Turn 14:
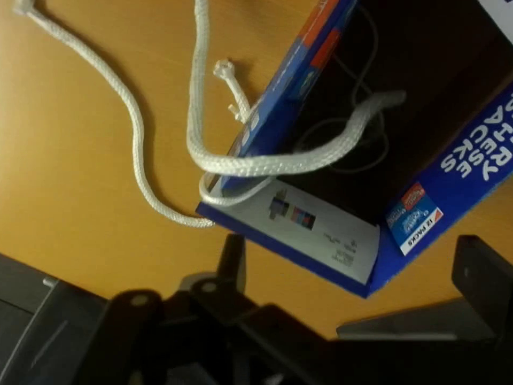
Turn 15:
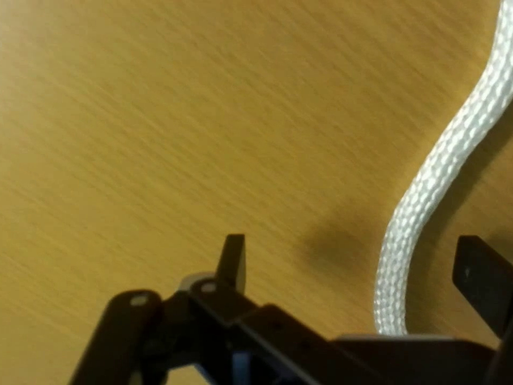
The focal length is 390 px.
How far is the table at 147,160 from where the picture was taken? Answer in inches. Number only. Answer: 6.9
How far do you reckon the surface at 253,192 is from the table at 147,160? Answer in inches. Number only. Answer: 1.9
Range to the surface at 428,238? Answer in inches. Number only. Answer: 6.6
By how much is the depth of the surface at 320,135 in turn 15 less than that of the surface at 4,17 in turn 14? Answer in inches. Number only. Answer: 13.6
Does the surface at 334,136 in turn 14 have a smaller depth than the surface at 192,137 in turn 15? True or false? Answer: false
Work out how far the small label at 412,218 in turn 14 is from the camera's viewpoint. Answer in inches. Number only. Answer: 12.5
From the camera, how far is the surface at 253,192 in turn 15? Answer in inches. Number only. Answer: 6.8
